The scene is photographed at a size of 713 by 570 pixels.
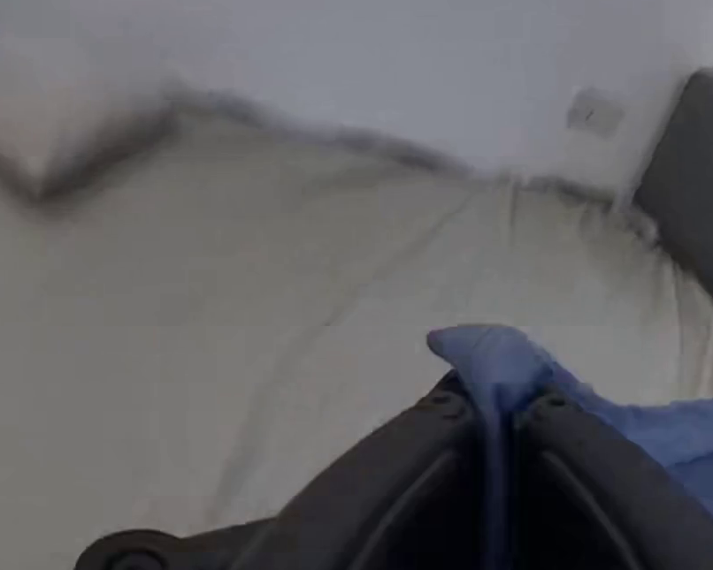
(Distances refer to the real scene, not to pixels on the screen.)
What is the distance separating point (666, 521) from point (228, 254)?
0.830 metres

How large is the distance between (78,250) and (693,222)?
4.568 ft

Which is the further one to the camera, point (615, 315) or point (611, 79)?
point (611, 79)

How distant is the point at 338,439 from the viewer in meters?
0.621

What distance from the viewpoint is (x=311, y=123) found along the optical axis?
1.263 m

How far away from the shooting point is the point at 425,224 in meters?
1.090

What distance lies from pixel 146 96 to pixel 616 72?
1.213m

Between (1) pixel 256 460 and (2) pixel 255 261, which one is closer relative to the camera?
(1) pixel 256 460

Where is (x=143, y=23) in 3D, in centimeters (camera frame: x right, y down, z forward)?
(-56.5, -59.2, 108.4)

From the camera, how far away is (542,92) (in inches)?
47.82

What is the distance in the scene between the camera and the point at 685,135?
1.166 m

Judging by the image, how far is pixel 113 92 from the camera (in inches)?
35.45

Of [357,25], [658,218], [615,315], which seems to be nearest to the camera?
[615,315]

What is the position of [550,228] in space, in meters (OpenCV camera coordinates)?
(0.495, -0.137, 1.220)

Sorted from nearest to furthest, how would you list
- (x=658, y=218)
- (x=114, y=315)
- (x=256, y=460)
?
(x=256, y=460) < (x=114, y=315) < (x=658, y=218)

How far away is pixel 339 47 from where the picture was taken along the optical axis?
1137 mm

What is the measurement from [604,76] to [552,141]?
245 millimetres

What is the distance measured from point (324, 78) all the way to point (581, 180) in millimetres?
829

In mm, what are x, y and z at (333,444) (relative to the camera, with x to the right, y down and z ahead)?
(-34, 196, 613)

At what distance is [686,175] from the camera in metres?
1.157

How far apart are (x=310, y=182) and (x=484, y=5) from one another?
1.996 feet

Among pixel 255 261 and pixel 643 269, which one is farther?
pixel 643 269

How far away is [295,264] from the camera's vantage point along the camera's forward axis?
87.1cm
